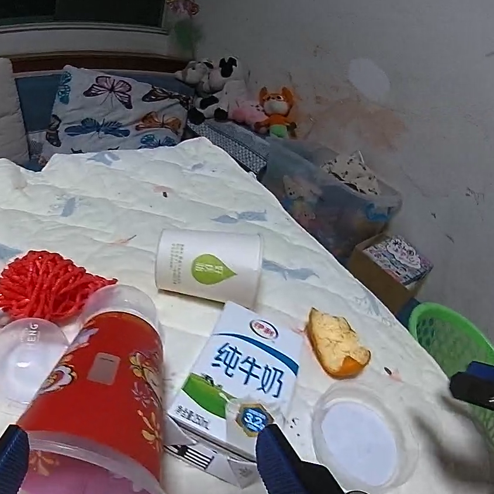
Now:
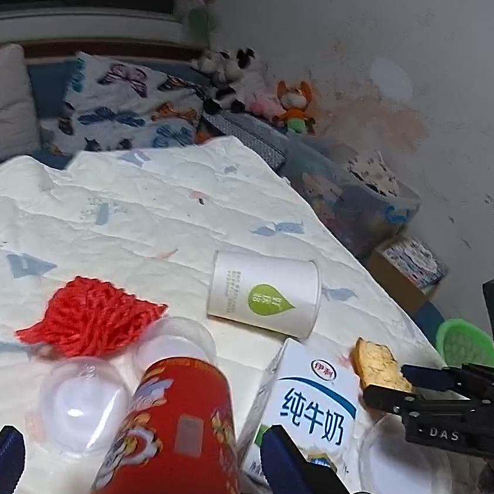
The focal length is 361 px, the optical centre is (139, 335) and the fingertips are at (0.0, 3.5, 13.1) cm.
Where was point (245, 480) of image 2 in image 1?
[173, 425]
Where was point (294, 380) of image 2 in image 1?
[229, 336]
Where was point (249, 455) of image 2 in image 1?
[177, 400]
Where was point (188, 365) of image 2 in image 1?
[116, 316]
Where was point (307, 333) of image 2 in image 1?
[253, 301]
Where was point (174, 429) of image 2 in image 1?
[90, 363]
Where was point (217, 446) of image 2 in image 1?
[131, 378]
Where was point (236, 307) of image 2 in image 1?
[181, 278]
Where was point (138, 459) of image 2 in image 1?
[54, 387]
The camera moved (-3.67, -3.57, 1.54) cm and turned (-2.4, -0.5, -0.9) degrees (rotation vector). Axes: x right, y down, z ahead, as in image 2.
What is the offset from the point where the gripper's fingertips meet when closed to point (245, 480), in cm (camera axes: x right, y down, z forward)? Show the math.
Match in image 1: (173, 425)
Lens distortion: too large to triangulate
Depth by eye ≈ 17.5 cm
Right of the camera ≈ 5.6 cm
Down from the camera ≈ 7.7 cm
Offset = (right, down, depth) - fingertips = (5.6, 7.7, 17.5) - (0.0, 3.5, 13.1) = (5.6, 4.2, 4.4) cm
Is that point where the fingertips would close? no
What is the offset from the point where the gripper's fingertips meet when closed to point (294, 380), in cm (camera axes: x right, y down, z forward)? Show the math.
Match in image 1: (229, 336)
Lens distortion: too large to triangulate
Depth by eye ≈ 20.7 cm
Right of the camera ≈ 9.5 cm
Down from the camera ≈ 2.8 cm
Offset = (right, down, depth) - fingertips = (9.5, 2.8, 20.7) - (0.0, 3.5, 13.1) = (9.5, -0.7, 7.6) cm
Is that point where the fingertips would close? no
